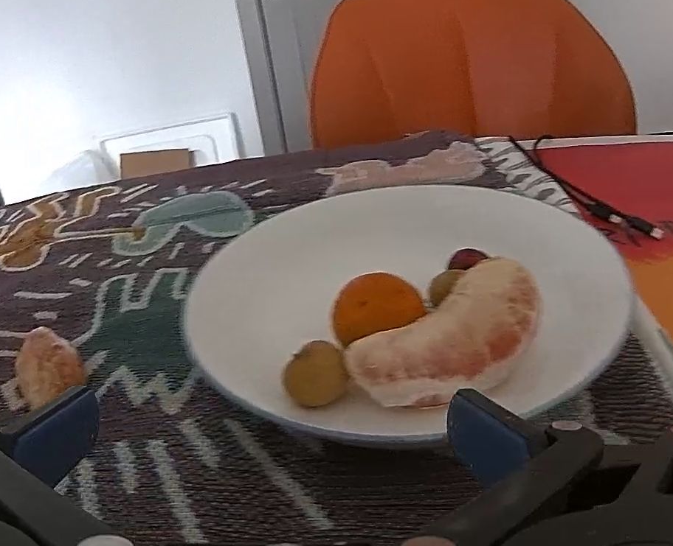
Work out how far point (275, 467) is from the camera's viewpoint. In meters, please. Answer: 0.200 m
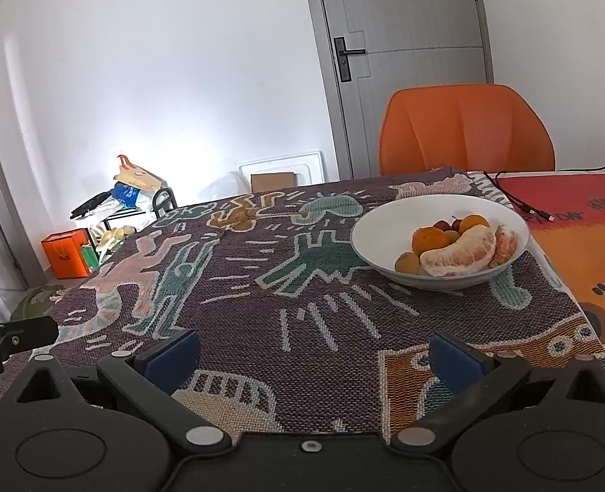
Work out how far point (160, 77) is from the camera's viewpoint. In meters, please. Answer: 1.765 m
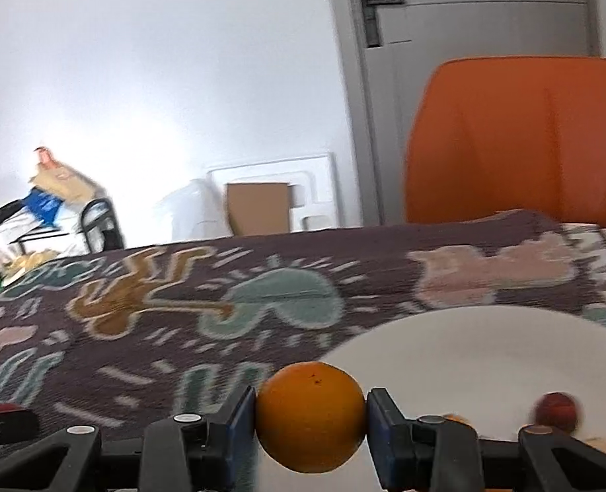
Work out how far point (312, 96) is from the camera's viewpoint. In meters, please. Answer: 1.607 m
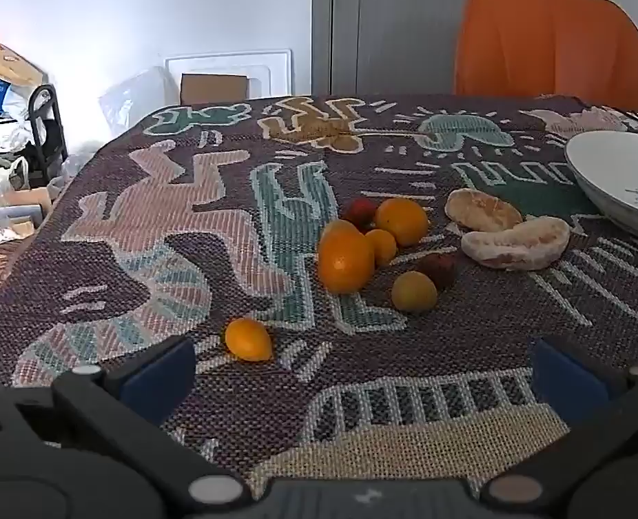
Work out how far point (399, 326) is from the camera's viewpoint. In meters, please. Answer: 0.303 m
